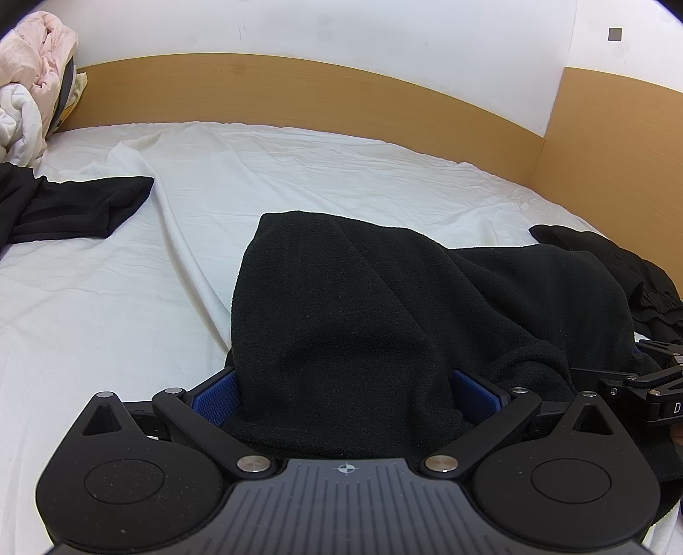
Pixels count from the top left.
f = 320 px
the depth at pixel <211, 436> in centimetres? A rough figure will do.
7
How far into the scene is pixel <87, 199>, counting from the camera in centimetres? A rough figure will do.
25
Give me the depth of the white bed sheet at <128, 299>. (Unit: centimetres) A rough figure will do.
18
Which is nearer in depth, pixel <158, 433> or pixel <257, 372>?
pixel <158, 433>
